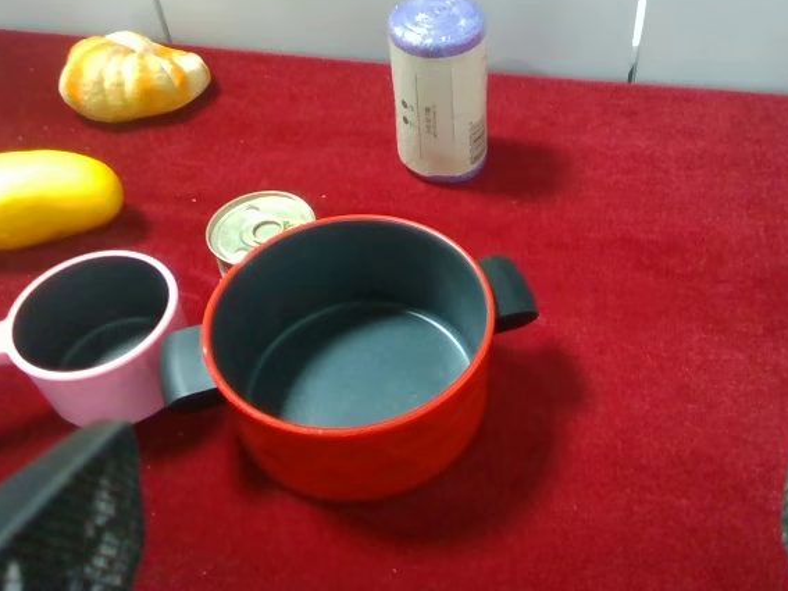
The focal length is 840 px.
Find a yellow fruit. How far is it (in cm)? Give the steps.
Location: (52, 193)
Endpoints: (59, 150), (59, 237)
Size in the image = 237 - 150 = 87 px
True size ~ 5.5 cm
Distance = focal length * true size / size in the image = 840 * 5.5 / 87 = 53.1 cm
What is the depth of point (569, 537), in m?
0.407
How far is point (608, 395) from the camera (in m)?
0.463
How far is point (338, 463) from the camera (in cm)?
38.7
